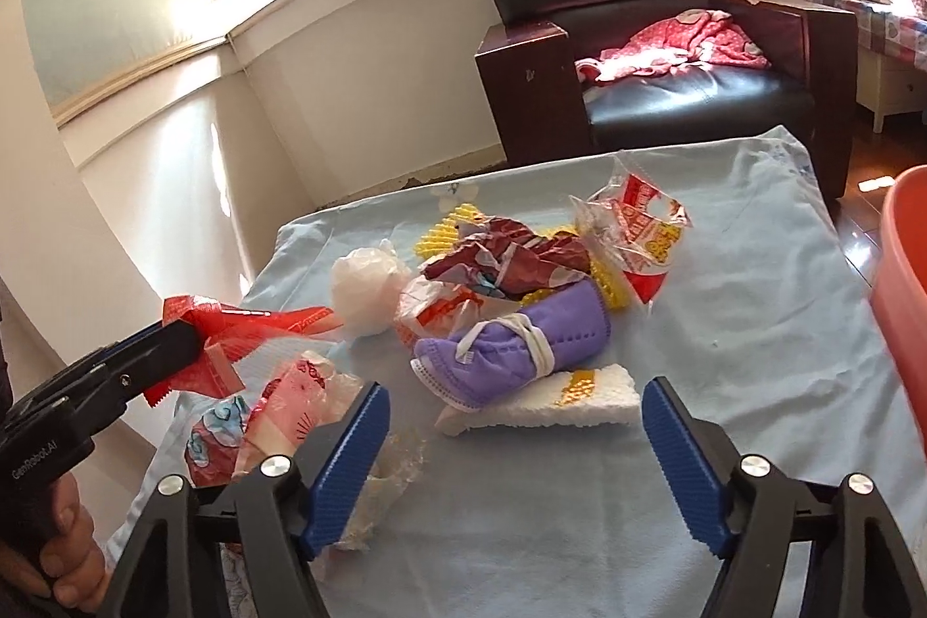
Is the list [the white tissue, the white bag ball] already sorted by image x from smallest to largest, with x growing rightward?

no

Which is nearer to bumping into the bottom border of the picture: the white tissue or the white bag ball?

the white tissue

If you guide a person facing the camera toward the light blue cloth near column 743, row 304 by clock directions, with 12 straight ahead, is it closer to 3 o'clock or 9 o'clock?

9 o'clock

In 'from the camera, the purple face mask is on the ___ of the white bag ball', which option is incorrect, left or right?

left

